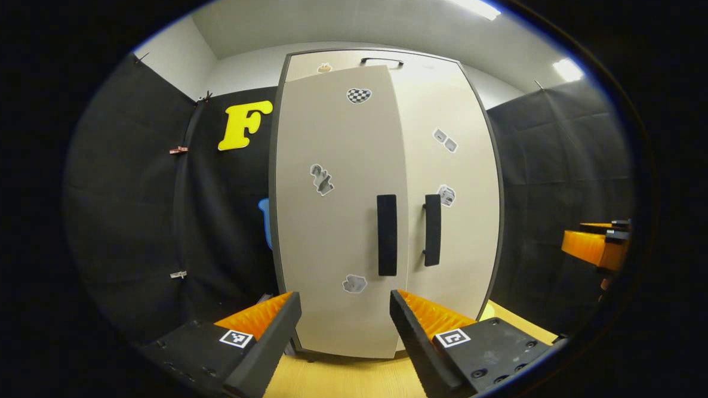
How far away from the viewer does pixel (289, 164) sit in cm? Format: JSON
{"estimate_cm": 36.6}

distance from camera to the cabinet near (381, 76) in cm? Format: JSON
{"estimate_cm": 33.4}

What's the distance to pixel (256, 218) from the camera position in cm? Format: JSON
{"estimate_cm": 82.8}

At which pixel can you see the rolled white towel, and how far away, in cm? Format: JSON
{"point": null, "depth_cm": null}

